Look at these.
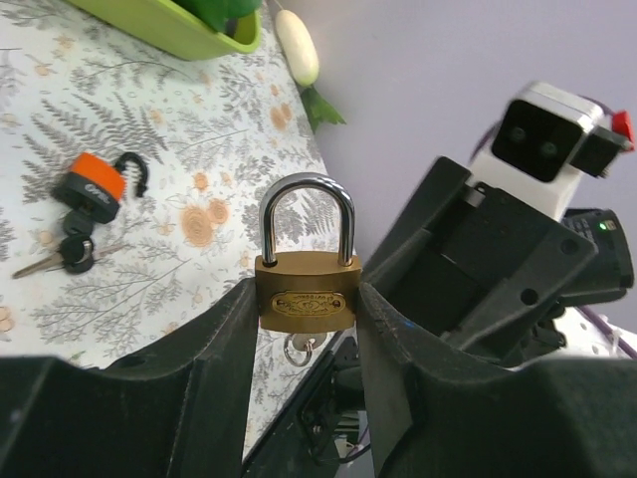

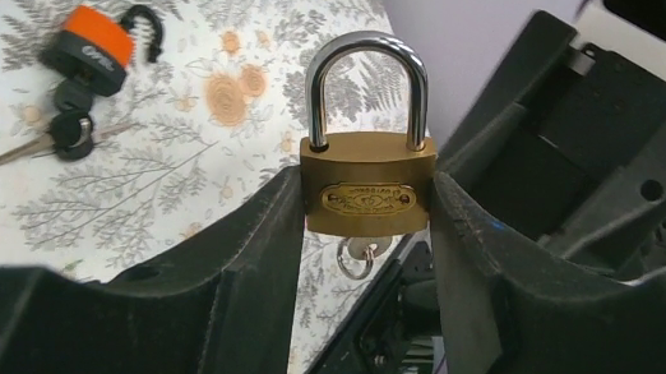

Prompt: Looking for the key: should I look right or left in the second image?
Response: Left.

